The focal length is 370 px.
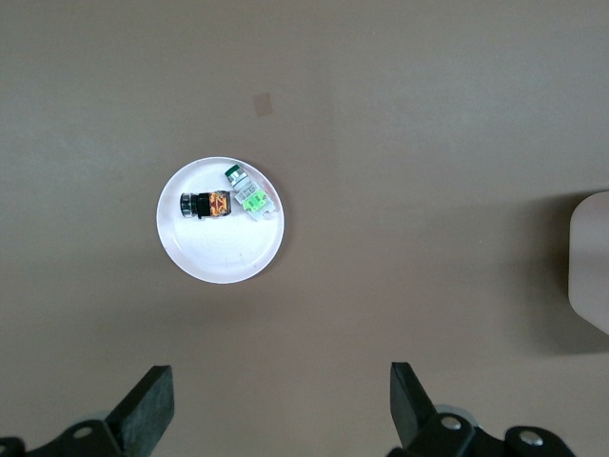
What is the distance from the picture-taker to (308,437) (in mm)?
607

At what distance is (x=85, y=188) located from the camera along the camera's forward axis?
0.545 meters

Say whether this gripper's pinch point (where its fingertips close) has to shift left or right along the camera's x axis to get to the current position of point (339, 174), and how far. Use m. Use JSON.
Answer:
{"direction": "right", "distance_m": 0.056}

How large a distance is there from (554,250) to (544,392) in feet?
0.766

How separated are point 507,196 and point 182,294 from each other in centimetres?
51.2

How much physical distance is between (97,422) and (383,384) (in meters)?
0.548

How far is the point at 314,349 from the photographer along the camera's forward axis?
1.908 feet

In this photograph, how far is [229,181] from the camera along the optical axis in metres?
0.519

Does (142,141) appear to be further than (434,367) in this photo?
No

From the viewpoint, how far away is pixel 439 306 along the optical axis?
568mm

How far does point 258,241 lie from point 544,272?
0.438 meters

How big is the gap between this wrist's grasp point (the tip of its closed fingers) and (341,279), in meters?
0.403

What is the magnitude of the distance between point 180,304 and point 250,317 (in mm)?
111

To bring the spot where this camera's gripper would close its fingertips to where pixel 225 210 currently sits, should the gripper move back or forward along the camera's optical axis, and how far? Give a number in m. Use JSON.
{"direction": "forward", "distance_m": 0.358}

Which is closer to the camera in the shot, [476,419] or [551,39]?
[551,39]

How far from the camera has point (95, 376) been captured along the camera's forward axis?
0.593 metres

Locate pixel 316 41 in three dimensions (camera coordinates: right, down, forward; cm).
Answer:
(1.2, -26.5, 51.0)

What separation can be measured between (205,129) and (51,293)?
0.353m

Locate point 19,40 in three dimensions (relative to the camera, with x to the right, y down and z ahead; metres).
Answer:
(-0.404, -0.269, 0.515)

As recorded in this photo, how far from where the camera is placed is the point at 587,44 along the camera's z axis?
0.507m

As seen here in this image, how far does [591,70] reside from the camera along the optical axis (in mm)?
512

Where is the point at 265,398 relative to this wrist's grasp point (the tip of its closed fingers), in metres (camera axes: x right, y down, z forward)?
(-0.059, 0.207, 0.432)

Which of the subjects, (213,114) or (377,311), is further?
(377,311)

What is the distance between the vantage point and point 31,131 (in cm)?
53.4

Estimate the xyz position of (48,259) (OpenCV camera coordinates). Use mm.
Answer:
(-400, 41, 563)
